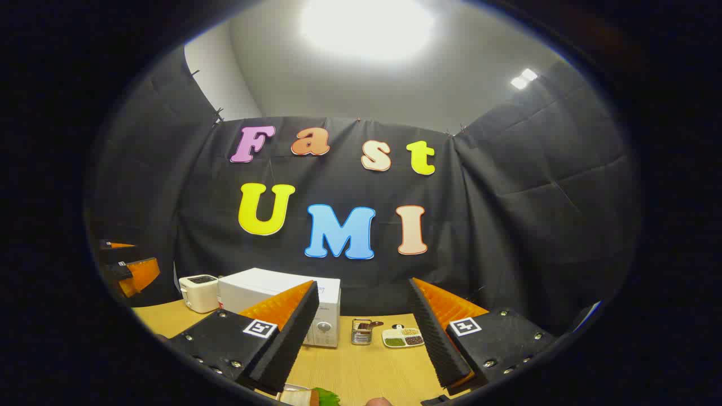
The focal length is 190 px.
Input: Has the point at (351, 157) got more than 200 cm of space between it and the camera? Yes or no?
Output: No.
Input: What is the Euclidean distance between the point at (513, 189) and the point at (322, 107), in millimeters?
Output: roughly 2577 mm
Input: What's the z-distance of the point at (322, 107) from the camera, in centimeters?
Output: I'd estimate 224 cm.
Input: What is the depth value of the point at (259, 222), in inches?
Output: It's about 32 in away.
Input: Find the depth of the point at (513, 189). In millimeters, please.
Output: It's 648 mm away.
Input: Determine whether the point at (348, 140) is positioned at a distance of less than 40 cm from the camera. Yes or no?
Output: No.
